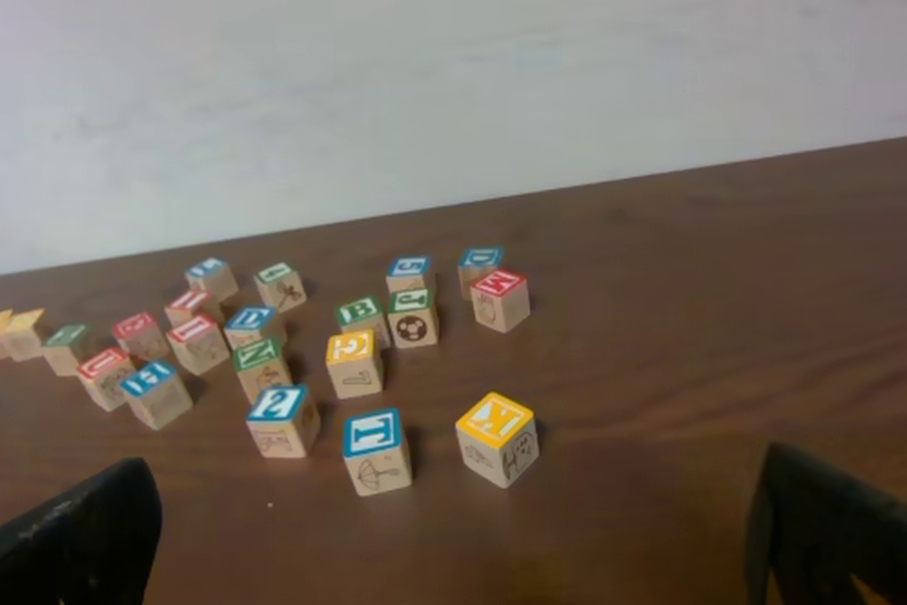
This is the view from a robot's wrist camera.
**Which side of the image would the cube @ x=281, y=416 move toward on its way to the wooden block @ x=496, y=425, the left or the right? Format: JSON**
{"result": "right"}

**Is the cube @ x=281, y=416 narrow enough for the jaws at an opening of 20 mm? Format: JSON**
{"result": false}

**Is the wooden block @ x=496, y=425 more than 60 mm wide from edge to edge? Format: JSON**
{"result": false}

